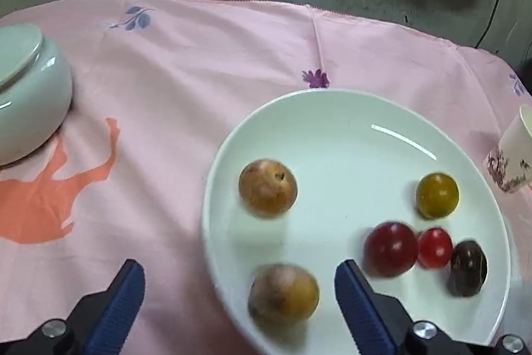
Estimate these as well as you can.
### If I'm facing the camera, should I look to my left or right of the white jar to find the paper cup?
left

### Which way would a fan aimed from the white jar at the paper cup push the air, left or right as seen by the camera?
right

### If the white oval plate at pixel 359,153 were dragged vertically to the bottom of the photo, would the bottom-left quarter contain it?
no

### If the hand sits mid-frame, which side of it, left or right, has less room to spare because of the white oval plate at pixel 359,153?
right

